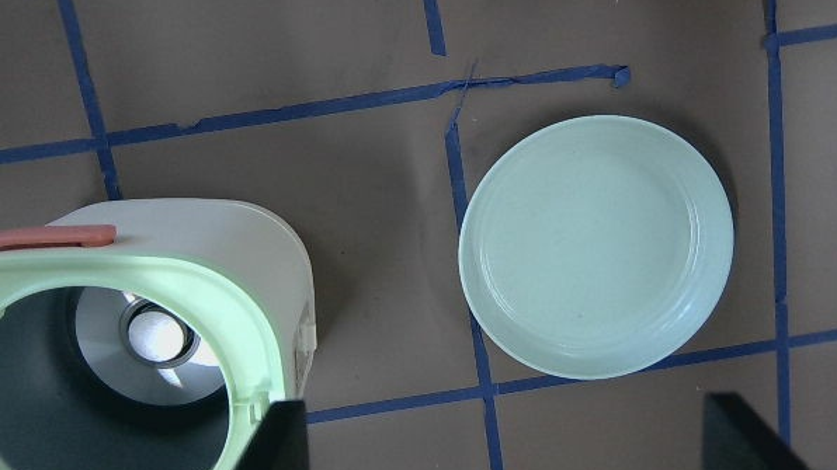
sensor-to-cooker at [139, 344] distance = 16.5 inches
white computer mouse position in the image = Not in the image
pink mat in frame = Nope
